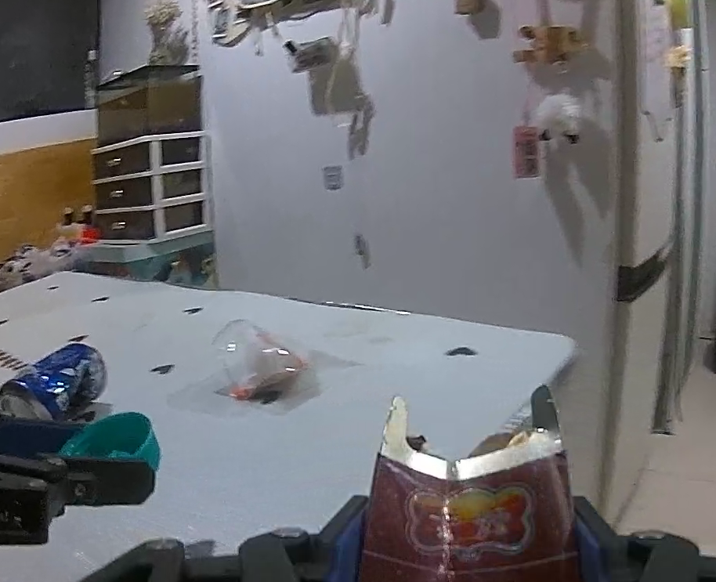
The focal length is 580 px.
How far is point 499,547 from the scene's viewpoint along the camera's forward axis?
11.2 centimetres

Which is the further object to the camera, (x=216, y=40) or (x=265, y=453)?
(x=216, y=40)

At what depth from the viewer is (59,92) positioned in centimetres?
181.3

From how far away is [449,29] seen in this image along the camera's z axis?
1122 millimetres

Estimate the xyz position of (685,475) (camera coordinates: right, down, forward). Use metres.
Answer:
(0.955, 0.537, 1.463)

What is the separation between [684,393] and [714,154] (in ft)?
3.831

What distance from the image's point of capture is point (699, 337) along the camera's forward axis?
2399 millimetres

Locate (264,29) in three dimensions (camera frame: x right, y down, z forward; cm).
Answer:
(-27.1, -69.0, 142.8)

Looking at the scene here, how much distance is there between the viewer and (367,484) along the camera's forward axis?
1.147 ft

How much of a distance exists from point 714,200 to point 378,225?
1905 millimetres

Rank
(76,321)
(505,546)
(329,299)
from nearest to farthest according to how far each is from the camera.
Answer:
(505,546) < (76,321) < (329,299)

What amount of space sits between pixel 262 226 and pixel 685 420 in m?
1.546

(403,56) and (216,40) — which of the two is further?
(216,40)

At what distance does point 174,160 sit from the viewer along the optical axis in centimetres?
156.3

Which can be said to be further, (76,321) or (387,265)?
(387,265)

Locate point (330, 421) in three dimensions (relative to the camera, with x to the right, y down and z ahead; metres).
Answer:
(-0.022, 0.100, 0.446)

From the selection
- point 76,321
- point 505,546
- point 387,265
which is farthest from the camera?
point 387,265

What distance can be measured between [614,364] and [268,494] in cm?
93.9

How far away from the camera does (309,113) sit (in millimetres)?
1397

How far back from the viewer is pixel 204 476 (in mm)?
378

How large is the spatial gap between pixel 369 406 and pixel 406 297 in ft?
2.910

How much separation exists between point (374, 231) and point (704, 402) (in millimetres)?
1479

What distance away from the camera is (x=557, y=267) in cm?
110.3
